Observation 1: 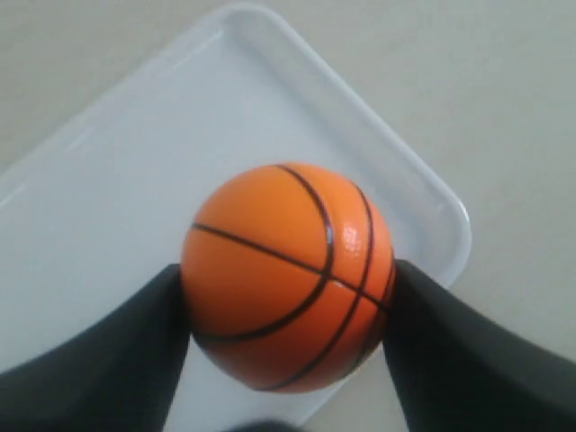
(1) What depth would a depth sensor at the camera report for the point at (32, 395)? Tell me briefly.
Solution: The depth is 5.7 cm.
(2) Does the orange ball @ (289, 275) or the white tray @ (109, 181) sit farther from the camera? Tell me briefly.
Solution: The white tray, I'd say.
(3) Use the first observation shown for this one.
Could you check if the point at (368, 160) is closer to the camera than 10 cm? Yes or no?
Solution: no
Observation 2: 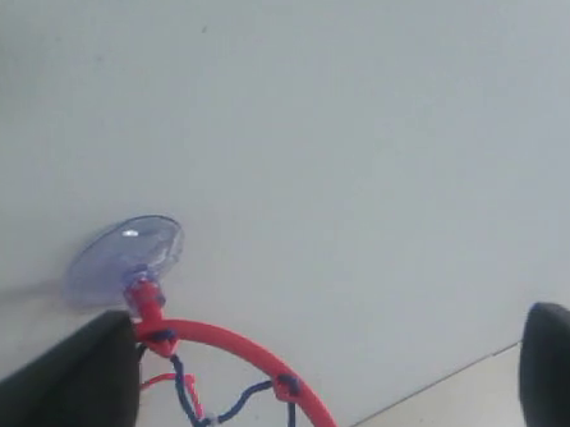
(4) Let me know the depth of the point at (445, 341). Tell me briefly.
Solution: Roughly 52.5 cm from the viewpoint.
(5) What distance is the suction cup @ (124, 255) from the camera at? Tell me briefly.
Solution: Close to 19.1 cm.
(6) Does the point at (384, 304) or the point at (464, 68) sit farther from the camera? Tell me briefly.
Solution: The point at (384, 304) is the more distant one.
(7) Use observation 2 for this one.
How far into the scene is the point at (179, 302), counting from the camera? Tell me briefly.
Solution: 22.8 cm, roughly.
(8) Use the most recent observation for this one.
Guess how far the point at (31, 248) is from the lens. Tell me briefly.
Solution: 17.0 cm from the camera.
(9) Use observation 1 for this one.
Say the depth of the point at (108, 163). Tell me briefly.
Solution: Somewhere near 24.5 cm.
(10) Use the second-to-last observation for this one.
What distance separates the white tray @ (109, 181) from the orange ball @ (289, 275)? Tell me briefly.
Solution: Just about 17.6 cm.
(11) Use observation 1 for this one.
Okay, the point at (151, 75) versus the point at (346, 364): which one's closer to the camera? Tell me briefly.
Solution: That would be the point at (346, 364).
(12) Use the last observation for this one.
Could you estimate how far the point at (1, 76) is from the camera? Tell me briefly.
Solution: Close to 13.5 cm.
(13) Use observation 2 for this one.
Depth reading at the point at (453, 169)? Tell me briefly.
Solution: Roughly 30.1 cm from the viewpoint.
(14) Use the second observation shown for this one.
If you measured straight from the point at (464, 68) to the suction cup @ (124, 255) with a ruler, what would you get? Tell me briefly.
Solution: Around 14.7 cm.
